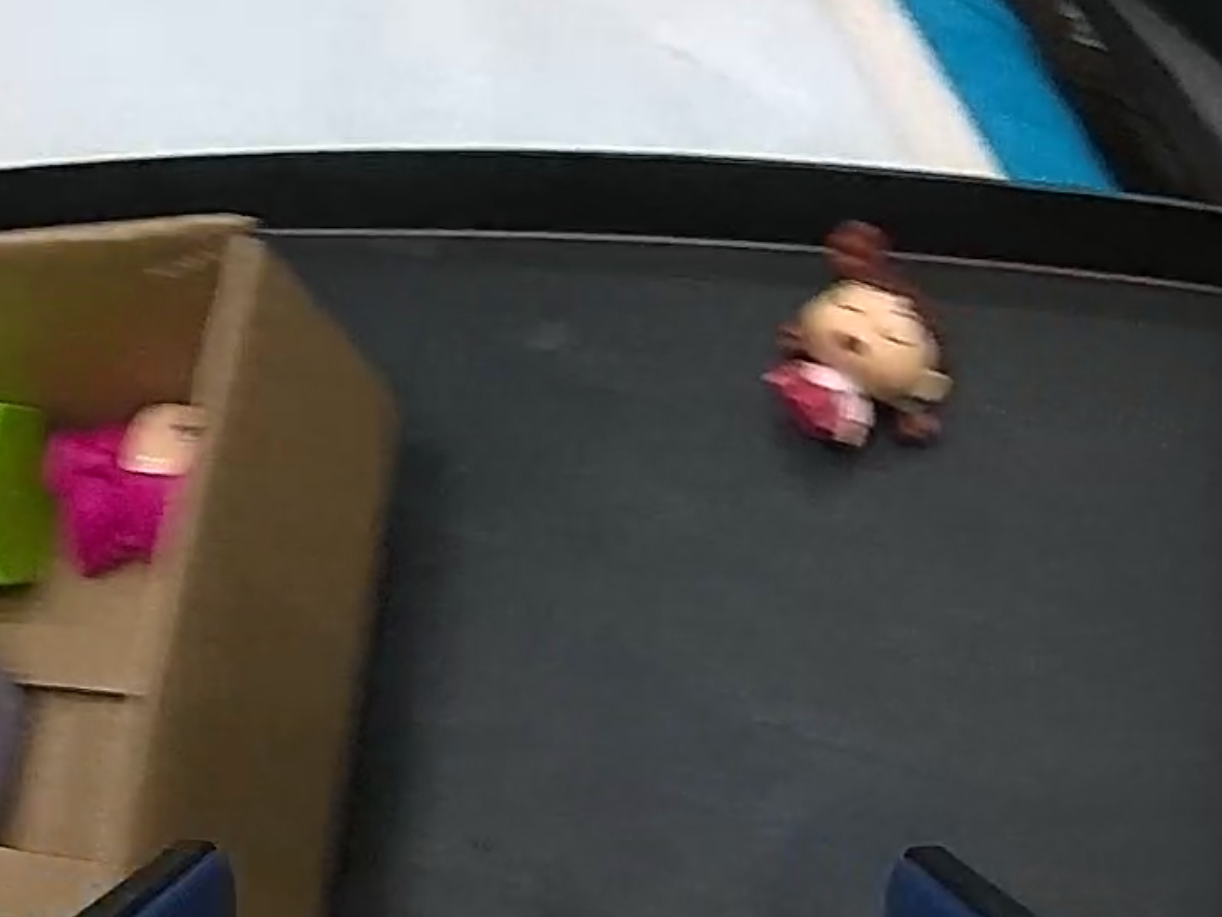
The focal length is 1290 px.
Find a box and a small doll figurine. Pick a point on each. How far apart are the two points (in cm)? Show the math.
Box: pixel (191, 691), depth ≈ 22.9 cm
Small doll figurine: pixel (859, 349), depth ≈ 30.4 cm
Difference across the image ≈ 16.0 cm
Depth difference = 30.4 − 22.9 = 7.5 cm
Total distance = √(difference across the image² + depth difference²) = √(16.0² + 7.5²) = 17.7 cm
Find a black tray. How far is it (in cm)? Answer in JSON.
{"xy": [687, 667], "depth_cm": 31.1}
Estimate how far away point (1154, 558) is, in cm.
30.0
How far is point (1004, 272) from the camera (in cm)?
33.4
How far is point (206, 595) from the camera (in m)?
0.233
